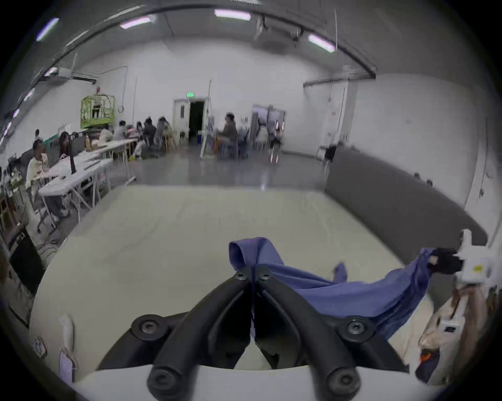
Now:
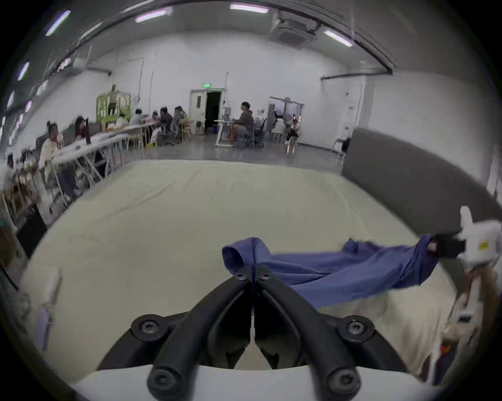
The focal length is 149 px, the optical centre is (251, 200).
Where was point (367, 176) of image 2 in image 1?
[345, 192]
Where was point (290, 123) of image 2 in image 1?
[274, 131]
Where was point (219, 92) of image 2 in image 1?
[202, 102]
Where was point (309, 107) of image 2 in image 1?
[292, 114]
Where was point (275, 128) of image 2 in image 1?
[259, 137]
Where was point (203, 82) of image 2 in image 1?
[186, 91]
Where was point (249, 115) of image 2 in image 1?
[233, 126]
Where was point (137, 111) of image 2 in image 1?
[121, 123]
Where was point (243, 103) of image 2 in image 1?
[227, 115]
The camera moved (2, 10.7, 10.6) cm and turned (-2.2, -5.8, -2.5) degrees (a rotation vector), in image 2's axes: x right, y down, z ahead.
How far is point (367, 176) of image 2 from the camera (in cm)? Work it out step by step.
Match in image 1: (345, 192)
Lens distortion: too large to triangulate
Depth ≈ 91.1 cm
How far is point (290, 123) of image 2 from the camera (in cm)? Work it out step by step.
Match in image 1: (274, 131)
Lens distortion: too large to triangulate
Depth ≈ 601.8 cm
